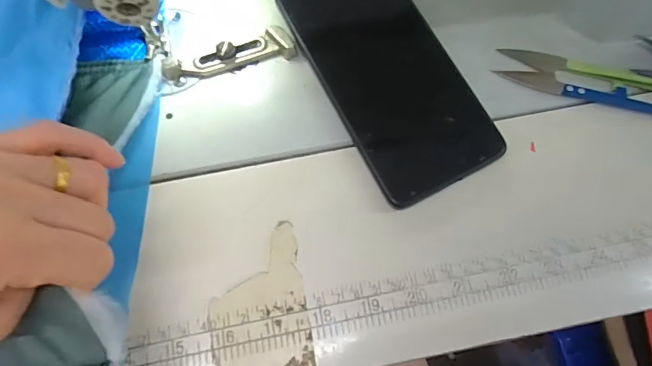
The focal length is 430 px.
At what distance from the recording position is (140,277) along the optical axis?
0.241 meters

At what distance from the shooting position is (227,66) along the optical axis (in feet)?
0.882

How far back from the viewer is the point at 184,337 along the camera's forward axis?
23.2cm

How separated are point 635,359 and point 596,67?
338 mm

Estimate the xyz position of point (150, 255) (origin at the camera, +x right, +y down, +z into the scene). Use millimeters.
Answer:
(-97, 40, 244)

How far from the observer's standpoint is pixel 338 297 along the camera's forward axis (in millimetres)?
234

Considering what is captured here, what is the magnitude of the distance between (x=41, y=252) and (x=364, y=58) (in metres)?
0.187

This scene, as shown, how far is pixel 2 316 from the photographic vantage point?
0.171 metres

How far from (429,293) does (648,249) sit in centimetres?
12.4

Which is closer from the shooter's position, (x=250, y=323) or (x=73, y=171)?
(x=73, y=171)

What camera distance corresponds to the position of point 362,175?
0.251m

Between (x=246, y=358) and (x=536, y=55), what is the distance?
0.248 meters

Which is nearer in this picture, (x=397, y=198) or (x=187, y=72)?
(x=397, y=198)

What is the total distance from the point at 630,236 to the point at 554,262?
0.148ft

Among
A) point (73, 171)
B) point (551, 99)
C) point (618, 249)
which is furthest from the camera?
point (551, 99)

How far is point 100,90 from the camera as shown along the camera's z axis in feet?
0.859

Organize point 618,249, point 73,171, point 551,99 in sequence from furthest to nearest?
point 551,99
point 618,249
point 73,171

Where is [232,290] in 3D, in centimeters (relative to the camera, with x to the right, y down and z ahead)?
(-5.0, 5.8, 23.8)

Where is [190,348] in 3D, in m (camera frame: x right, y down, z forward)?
(-0.070, 0.086, 0.231)

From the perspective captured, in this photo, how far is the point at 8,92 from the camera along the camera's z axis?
24.2 centimetres

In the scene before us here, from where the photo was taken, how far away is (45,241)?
162mm

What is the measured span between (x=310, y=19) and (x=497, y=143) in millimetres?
137

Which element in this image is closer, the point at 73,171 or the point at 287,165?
the point at 73,171
